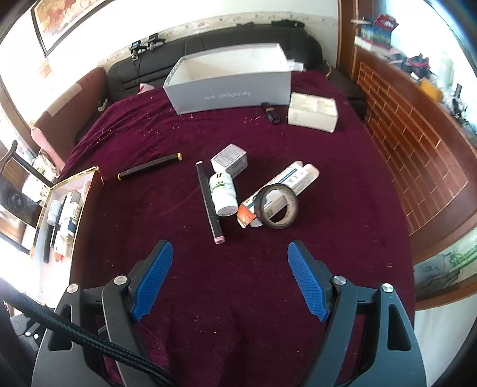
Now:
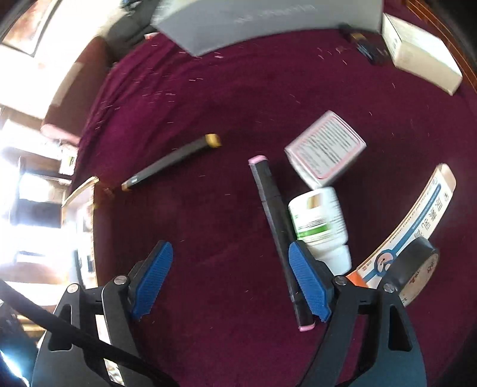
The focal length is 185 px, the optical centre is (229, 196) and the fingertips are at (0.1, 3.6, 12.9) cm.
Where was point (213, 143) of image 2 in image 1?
[179, 157]
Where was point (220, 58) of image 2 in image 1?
[191, 118]
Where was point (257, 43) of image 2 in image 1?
[213, 112]
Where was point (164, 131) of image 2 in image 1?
[150, 151]
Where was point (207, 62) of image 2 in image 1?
[184, 118]
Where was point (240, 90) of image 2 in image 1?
[198, 135]
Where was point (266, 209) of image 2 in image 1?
[199, 182]
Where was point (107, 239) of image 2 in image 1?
[93, 210]
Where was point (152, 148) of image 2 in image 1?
[140, 159]
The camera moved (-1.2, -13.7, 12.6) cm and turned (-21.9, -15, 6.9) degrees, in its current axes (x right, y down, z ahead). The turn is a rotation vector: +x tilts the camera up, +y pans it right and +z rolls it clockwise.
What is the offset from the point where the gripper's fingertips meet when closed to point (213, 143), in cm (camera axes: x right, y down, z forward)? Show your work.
Match in image 1: (179, 157)
Lens distortion: small
Corrected for the turn = (179, 157) rotated by (21.9, 15, -6.9) degrees = (216, 80)
Parallax in y = 80 - 143 = -63 px
Pixels from centre = 80 - 196 = -116 px
Depth = (focal length * move down - pixels from centre * move ahead) / parallax = (185 * (-13.7) - (-116) * 12.6) / (-63) = (-2534.5 - (-1461.6)) / (-63) = -1072.9 / (-63) = 17.0 cm
Right of the camera = (x - centre x) * depth / focal length = (213 - 229) * 17.0 / 185 = -1.5 cm
Down from the camera = (y - centre y) * depth / focal length = (143 - 196) * 17.0 / 185 = -4.9 cm
From the fingertips = (right, down, depth) - fingertips = (-1.5, -4.9, 17.0) - (0.1, 3.6, 12.9) = (-1.6, -8.5, 4.1) cm
Between the fingers? no
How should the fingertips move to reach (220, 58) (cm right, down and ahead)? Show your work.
Match in image 1: (191, 118)
Lens distortion: too large to triangulate
Estimated depth ~ 20.4 cm
Right of the camera ~ -1.3 cm
Down from the camera ~ -19.1 cm
From the fingertips = (right, down, depth) - fingertips = (-1.3, -19.1, 20.4) - (0.1, 3.6, 12.9) = (-1.4, -22.7, 7.5) cm
Between the fingers? no
